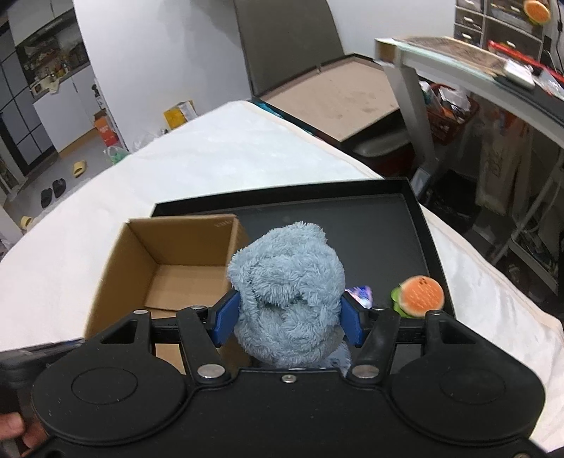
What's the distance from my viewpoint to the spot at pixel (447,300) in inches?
9.9 in.
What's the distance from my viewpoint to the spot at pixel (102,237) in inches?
16.5 in.
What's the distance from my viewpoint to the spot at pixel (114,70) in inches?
38.7 in.
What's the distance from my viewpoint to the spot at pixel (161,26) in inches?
38.3 in.
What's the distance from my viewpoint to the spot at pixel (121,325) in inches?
3.0 in.
